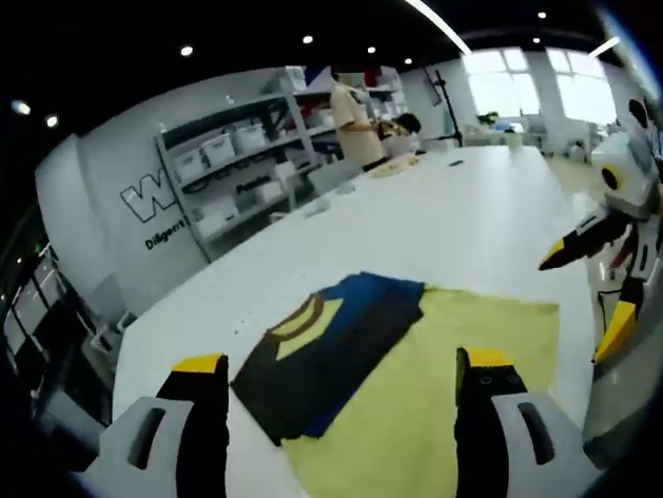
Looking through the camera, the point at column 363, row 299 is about 38.9 cm away.
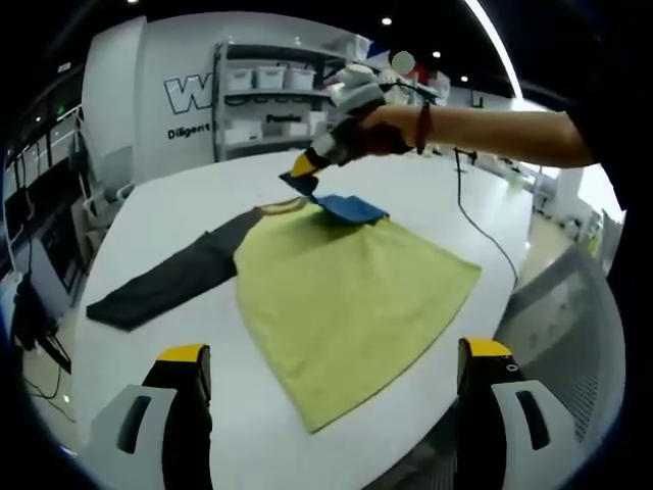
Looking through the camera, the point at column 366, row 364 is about 19.9 cm away.
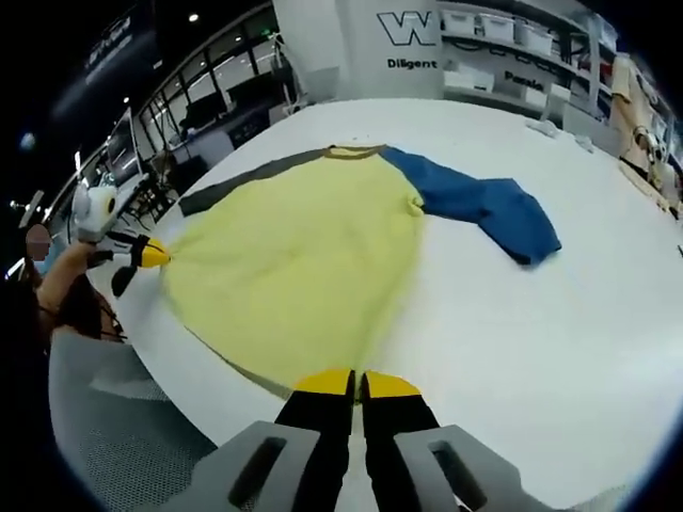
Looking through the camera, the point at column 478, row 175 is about 31.8 cm away.
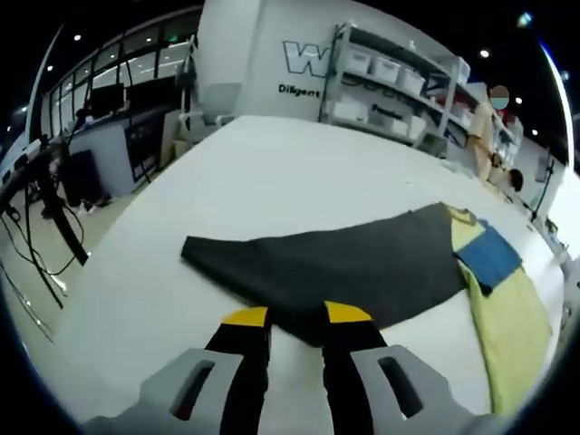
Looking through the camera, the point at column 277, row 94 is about 206.6 cm away.
